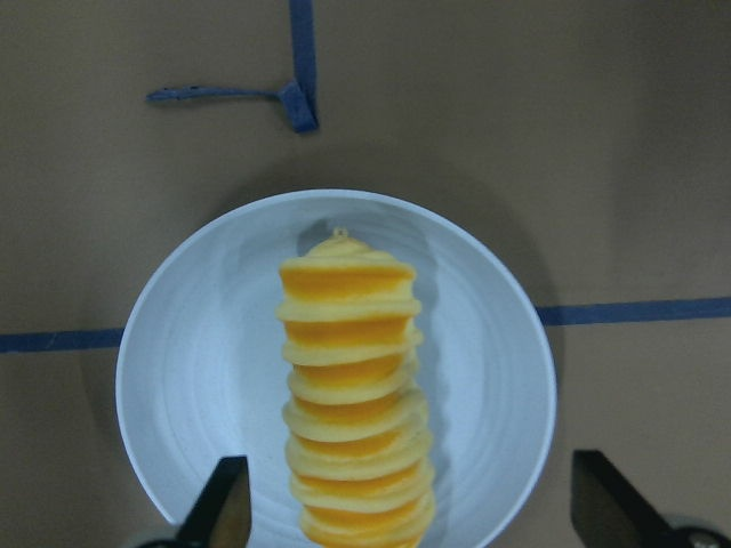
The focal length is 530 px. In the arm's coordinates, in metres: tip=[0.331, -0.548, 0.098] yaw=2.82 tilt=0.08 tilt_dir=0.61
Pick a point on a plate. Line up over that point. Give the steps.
Plate: pixel (201, 368)
Going straight down, the gripper lands at: (404, 394)
Error right in the image: about -0.098 m
Error up in the image: about -0.002 m
Image right, in the arm's axes = (cos(yaw), sin(yaw)) = (cos(2.82), sin(2.82)) = (-0.949, 0.316)
Image up, in the arm's axes = (-sin(yaw), cos(yaw)) = (-0.316, -0.949)
Move = error right * image right + error up * image up = -0.098 * (-0.949, 0.316) + (-0.002) * (-0.316, -0.949) = (0.094, -0.029) m
New position = tip + move = (0.331, -0.548) + (0.094, -0.029) = (0.425, -0.577) m
Length of the move = sqrt(0.094^2 + (-0.029)^2) = 0.098 m
Already lined up (within 0.02 m)? 0.098 >= 0.02, so no
